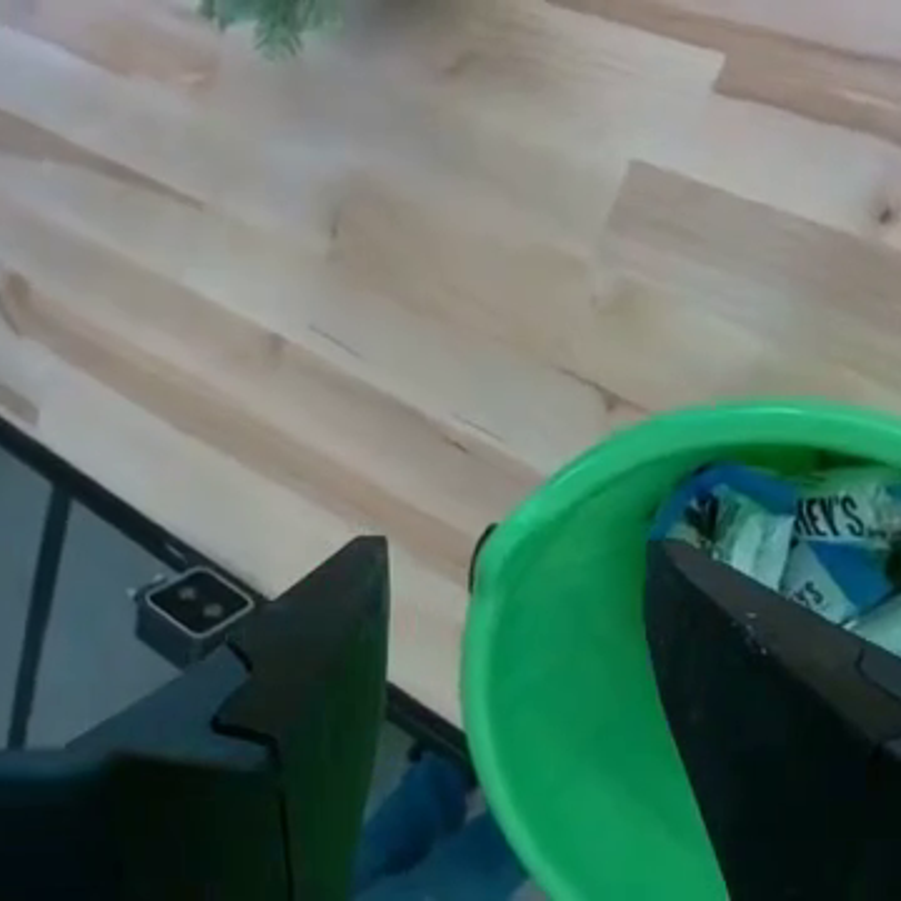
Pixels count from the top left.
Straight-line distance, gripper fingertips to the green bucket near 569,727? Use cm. 17.5 cm
